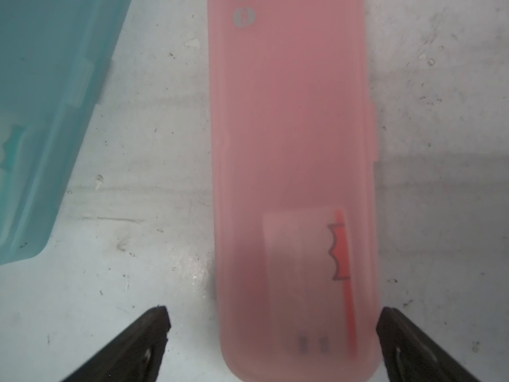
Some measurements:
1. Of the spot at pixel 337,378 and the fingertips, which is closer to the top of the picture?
The fingertips are nearer the top of the picture than the spot at pixel 337,378.
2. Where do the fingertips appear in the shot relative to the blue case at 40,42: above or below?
The fingertips appear below the blue case at 40,42 in the shot.
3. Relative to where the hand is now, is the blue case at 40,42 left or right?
left
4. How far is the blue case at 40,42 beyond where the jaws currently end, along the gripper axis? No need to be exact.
Close to 8 cm.
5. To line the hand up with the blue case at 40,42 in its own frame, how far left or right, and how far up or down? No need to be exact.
Move 13 cm to the left and 10 cm up.
